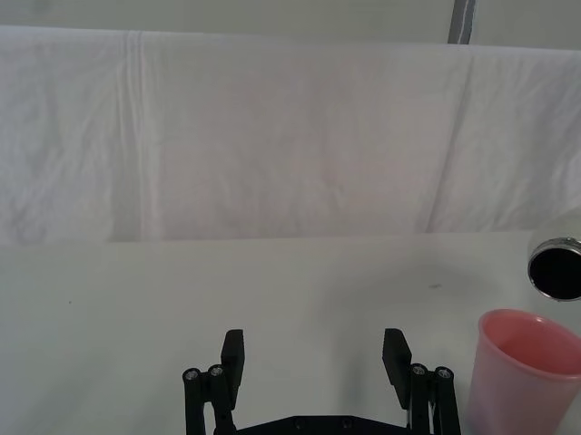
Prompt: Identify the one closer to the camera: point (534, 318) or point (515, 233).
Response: point (534, 318)

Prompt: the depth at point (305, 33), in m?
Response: 0.620 m

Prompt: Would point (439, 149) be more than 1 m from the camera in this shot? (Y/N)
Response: N

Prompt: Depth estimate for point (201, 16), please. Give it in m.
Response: 0.587 m

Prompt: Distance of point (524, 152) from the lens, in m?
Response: 0.625 m

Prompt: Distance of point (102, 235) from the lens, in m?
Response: 0.592 m

